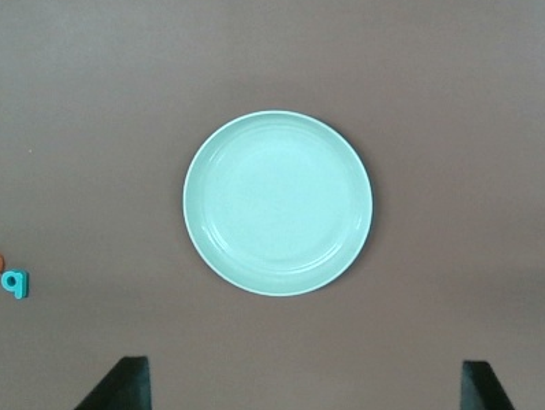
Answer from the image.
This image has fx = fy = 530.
* **the green plate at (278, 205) sideways correction:** left 5.8 centimetres
* **camera depth of the green plate:** 57.2 centimetres
